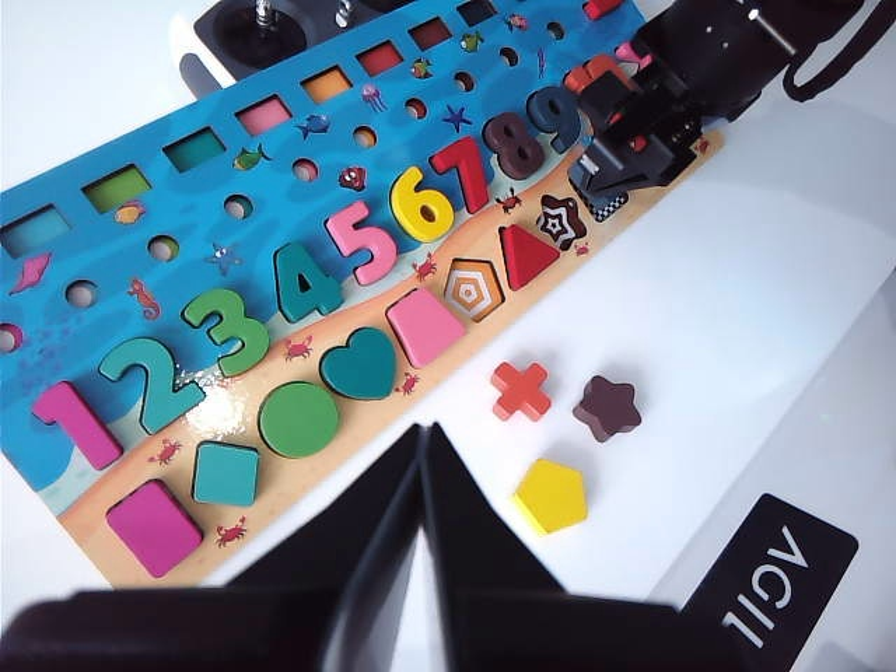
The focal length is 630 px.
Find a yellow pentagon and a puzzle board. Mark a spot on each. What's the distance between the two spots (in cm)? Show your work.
Yellow pentagon: at (549, 496), depth ≈ 30.0 cm
Puzzle board: at (193, 269), depth ≈ 28.7 cm
Difference across the image ≈ 19.3 cm
Depth difference = 30.0 - 28.7 = 1.3 cm
Total distance = √(difference across the image² + depth difference²) = √(19.3² + 1.3²) = 19.3 cm
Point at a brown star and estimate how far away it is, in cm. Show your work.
Pixel: (605, 409)
Edge pixels: (587, 384), (630, 430)
Span in the image = √((630 - 587)² + (430 - 384)²) = 63 px
True span ≈ 3.1 cm
Depth = focal length · true span / span in the image = 630 · 3.1 / 63 = 31.0 cm
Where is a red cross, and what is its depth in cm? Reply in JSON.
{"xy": [521, 388], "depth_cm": 32.4}
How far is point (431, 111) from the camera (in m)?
0.35
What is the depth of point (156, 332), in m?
0.28
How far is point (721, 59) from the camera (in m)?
0.27
